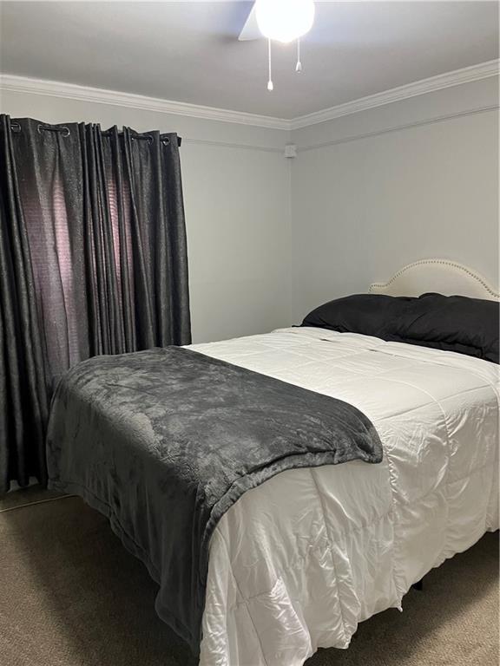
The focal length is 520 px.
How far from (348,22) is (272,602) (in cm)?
232

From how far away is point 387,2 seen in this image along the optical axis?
211 cm

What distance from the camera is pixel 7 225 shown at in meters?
2.90

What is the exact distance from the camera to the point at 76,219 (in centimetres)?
312

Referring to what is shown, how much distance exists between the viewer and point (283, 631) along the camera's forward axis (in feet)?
4.74

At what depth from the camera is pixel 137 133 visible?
134 inches

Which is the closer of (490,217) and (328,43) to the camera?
(328,43)

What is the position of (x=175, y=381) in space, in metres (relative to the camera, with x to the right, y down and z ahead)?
(-0.32, 0.21, 2.25)

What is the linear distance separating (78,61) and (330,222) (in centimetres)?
210

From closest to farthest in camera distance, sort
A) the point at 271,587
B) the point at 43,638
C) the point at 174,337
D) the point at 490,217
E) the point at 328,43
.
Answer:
the point at 271,587
the point at 43,638
the point at 328,43
the point at 490,217
the point at 174,337

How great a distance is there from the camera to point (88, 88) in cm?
317

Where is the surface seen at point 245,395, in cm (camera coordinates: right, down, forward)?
(-2, 25, 202)

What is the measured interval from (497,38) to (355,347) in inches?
66.1

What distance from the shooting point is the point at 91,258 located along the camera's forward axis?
3174mm

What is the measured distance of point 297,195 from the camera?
4.32m

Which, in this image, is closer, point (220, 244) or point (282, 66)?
point (282, 66)

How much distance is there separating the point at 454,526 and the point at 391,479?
48cm

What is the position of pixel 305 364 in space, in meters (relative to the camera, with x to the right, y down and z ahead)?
(0.27, 0.16, 2.53)

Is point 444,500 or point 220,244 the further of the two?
point 220,244

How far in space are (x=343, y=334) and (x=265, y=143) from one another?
1.85 metres

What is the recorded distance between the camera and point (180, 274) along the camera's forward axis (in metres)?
3.54

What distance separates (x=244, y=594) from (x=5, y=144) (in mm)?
2616

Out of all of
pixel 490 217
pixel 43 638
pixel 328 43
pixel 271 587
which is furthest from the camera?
pixel 490 217
